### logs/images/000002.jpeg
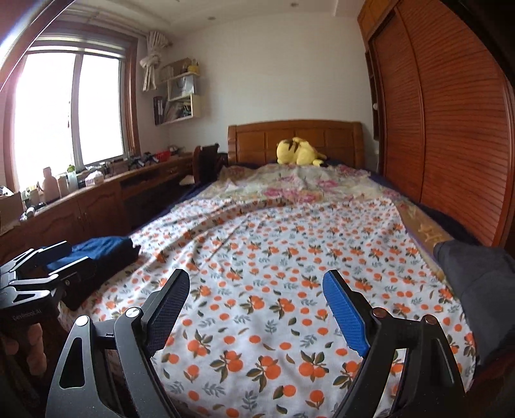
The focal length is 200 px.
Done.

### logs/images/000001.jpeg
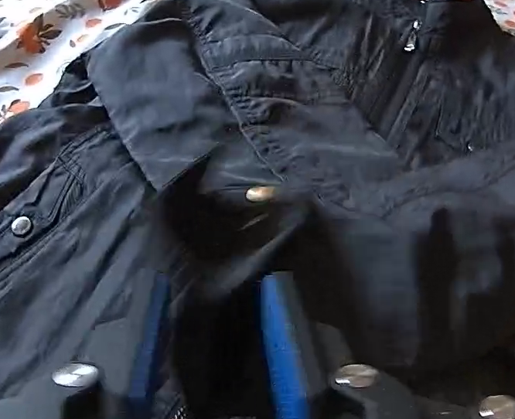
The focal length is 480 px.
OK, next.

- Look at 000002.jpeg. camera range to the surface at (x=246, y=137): 1.94 m
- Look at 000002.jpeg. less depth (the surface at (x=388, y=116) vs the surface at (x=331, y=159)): the surface at (x=388, y=116)
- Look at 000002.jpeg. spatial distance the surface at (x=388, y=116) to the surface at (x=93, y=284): 1.92 m
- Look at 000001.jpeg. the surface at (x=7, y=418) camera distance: 0.06 m
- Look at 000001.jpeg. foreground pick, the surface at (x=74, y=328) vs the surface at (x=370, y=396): the surface at (x=370, y=396)
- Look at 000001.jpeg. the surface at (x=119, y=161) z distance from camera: 0.33 m
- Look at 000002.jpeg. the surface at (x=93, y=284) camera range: 0.42 m
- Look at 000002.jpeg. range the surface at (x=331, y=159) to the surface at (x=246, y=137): 0.87 m
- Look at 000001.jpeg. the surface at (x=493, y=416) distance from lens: 0.07 m
